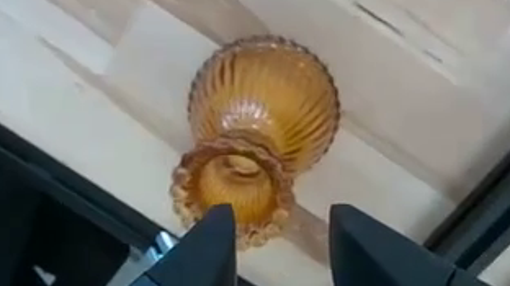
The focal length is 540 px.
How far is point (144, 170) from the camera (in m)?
0.268
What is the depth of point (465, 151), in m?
0.238
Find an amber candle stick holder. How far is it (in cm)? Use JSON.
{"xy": [262, 98], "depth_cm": 20.5}
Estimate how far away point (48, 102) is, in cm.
26.3
